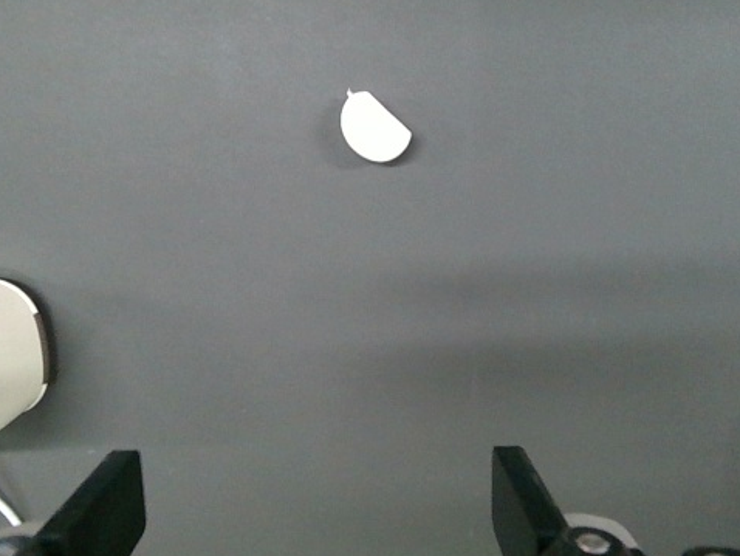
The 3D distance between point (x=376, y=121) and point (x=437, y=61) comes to 77 mm.
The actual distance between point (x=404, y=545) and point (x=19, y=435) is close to 403 mm.
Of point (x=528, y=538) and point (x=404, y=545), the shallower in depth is point (x=528, y=538).
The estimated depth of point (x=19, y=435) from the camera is 593 mm.
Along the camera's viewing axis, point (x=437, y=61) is 503 mm out.
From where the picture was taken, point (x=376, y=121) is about 487 mm away.
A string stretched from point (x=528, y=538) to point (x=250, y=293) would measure 458 mm.
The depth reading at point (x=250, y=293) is 554 mm.
